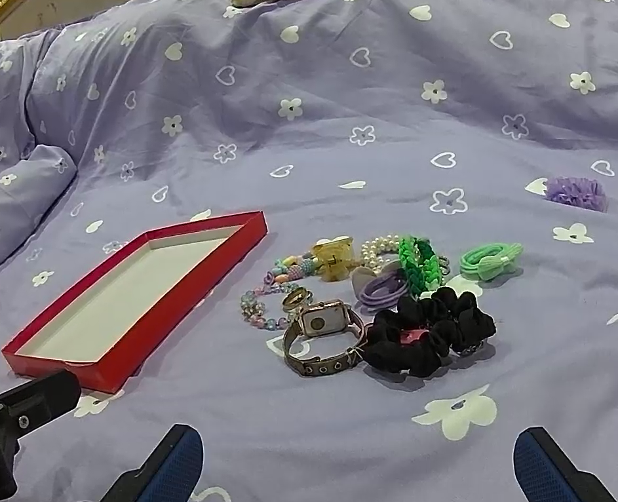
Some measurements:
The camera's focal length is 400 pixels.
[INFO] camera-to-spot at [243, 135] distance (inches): 27.7
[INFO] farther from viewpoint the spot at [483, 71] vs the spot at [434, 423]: spot at [483, 71]
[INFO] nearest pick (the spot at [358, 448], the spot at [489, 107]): spot at [358, 448]
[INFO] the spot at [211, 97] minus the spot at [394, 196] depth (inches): 9.4
